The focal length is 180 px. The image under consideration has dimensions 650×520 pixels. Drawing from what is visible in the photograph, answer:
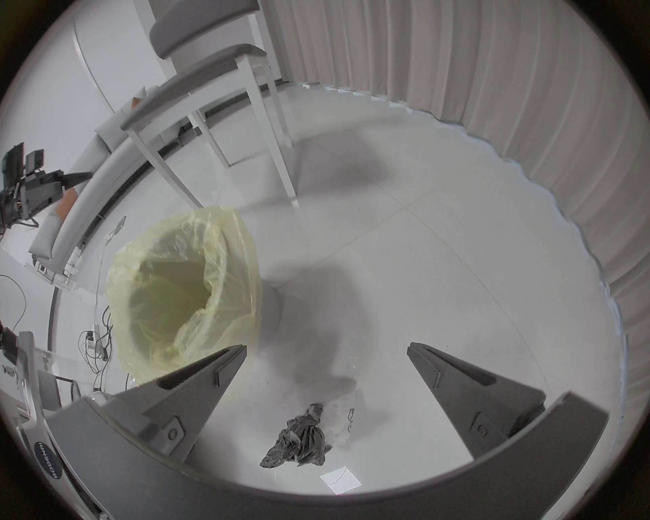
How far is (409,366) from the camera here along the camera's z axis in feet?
0.967

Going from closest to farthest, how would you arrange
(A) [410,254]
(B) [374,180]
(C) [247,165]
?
(A) [410,254], (B) [374,180], (C) [247,165]

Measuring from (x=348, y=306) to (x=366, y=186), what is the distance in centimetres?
36.9

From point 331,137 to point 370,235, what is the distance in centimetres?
56.6

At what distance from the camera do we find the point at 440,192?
0.464 meters

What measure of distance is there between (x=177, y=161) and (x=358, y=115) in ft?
4.520

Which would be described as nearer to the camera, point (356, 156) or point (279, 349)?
point (279, 349)

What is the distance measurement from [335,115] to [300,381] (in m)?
1.202

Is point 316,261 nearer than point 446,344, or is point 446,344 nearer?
point 446,344

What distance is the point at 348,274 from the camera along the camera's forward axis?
1.319ft

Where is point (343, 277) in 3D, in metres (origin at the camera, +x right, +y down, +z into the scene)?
(0.044, 0.038, 0.402)

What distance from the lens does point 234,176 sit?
0.699 m

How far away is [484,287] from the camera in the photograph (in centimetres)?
32.3

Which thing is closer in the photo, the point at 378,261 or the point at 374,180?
the point at 378,261

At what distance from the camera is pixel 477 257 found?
1.172ft

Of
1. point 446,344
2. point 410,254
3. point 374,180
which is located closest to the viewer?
point 446,344

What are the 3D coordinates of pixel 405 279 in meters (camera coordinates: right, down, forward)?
(0.182, 0.044, 0.373)

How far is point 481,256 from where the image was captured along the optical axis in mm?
355

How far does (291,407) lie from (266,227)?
469 millimetres

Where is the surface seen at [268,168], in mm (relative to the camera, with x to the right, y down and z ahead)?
(-230, -385, 669)

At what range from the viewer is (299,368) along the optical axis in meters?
0.329

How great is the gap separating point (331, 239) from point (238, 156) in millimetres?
766

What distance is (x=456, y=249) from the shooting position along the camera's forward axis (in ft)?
1.239
